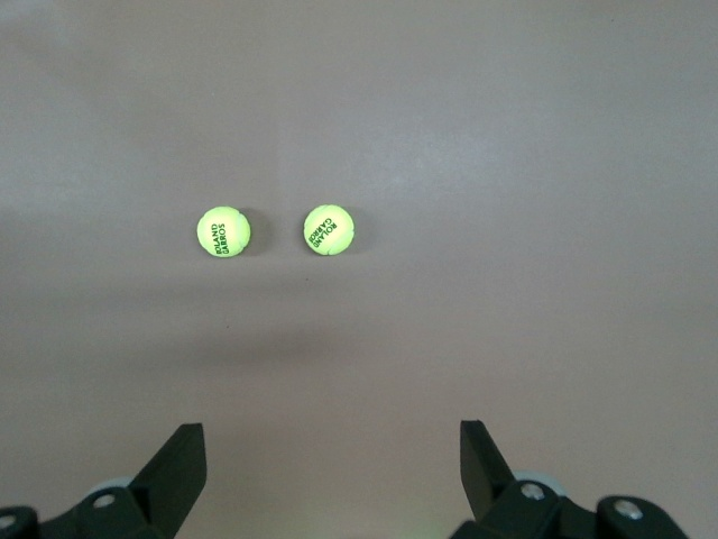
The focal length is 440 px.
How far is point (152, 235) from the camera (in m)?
0.625
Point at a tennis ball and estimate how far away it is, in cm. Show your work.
Pixel: (328, 225)
Opposite edges: (329, 204), (329, 254)
Apparent size = 254 - 204 = 50 px
Actual size ≈ 6.5 cm
Distance = focal length * actual size / apparent size = 440 * 6.5 / 50 = 57.2 cm
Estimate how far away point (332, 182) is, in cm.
61.8
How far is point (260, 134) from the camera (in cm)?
60.7
